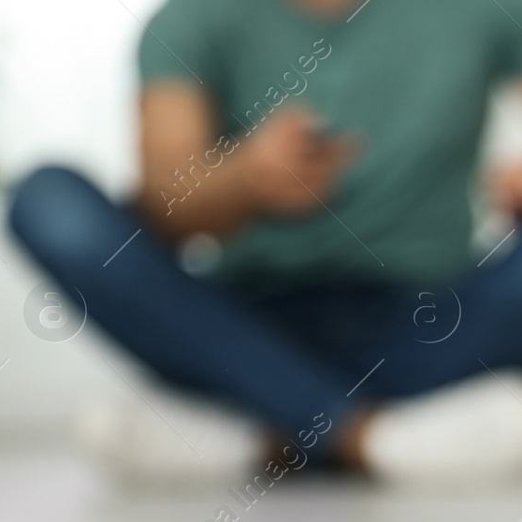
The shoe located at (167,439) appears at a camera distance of 9 feet.
